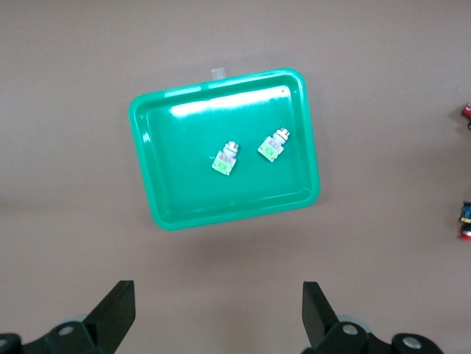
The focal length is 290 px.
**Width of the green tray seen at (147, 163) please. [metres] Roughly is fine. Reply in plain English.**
Probably around 0.33 m.

